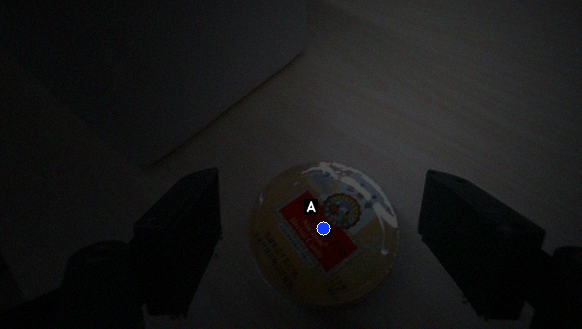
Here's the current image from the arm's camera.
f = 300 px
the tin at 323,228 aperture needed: 66 millimetres
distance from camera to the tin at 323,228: 136 millimetres
